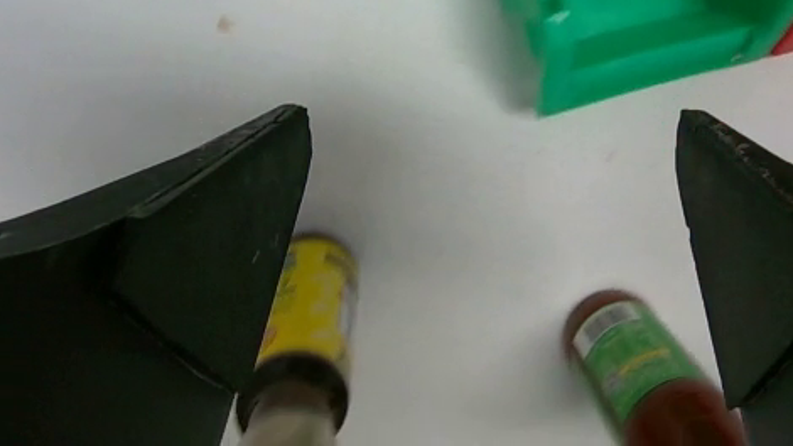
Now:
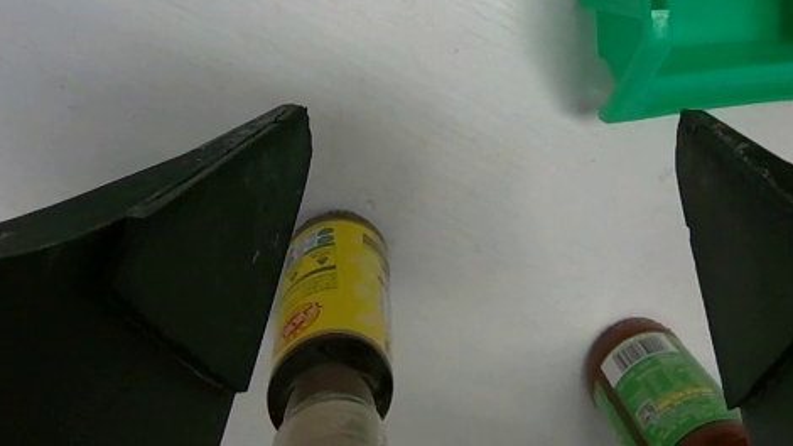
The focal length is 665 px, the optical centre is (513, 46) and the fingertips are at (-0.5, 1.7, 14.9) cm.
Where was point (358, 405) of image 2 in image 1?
[308, 415]
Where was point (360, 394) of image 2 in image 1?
[313, 404]
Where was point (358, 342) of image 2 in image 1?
[310, 358]
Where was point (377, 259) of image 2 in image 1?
[339, 274]
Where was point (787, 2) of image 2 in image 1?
out of view
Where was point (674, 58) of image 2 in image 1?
[585, 51]
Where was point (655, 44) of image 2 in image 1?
[560, 43]
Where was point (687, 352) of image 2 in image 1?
[650, 318]
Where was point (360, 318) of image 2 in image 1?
[314, 335]
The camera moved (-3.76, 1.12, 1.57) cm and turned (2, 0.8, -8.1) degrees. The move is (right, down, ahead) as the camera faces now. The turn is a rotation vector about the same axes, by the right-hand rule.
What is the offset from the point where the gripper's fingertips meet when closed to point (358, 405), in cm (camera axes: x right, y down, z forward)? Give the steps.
Match in image 1: (308, 415)
Lens distortion: small
With the camera's turn undone = (308, 415) rotated by (-2, -0.8, 8.1) degrees = (241, 413)
Shift in x = 241 - 358 = -117 px
Pixels from centre = 241 - 513 = -272 px
Depth = (focal length · move right - pixels from centre · move ahead) / shift = (665 · (-3.76) - (-272) · 1.57) / (-117) = (-2500.4 - (-427.04)) / (-117) = -2073.36 / (-117) = 17.7 cm
Right of the camera = (x - centre x) · depth / focal length = (358 - 513) · 17.7 / 665 = -4.1 cm
Down from the camera = (y - centre y) · depth / focal length = (405 - 46) · 17.7 / 665 = 9.6 cm
Offset = (right, down, depth) - fingertips = (-4.1, 9.6, 17.7) - (-0.5, 1.7, 14.9) = (-3.6, 7.9, 2.8) cm
If I closed now, would that point be between the fingertips? no
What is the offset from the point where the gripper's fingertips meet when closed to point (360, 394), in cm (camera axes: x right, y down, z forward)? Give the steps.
Match in image 1: (313, 404)
Lens distortion: small
With the camera's turn undone = (313, 404) rotated by (-2, -0.8, 8.1) degrees = (248, 403)
Shift in x = 248 - 360 = -112 px
Pixels from centre = 248 - 513 = -265 px
Depth = (focal length · move right - pixels from centre · move ahead) / shift = (665 · (-3.76) - (-265) · 1.57) / (-112) = (-2500.4 - (-416.05)) / (-112) = -2084.35 / (-112) = 18.6 cm
Right of the camera = (x - centre x) · depth / focal length = (360 - 513) · 18.6 / 665 = -4.3 cm
Down from the camera = (y - centre y) · depth / focal length = (394 - 46) · 18.6 / 665 = 9.7 cm
Offset = (right, down, depth) - fingertips = (-4.3, 9.7, 18.6) - (-0.5, 1.7, 14.9) = (-3.8, 8.0, 3.7) cm
If I closed now, would that point be between the fingertips? no
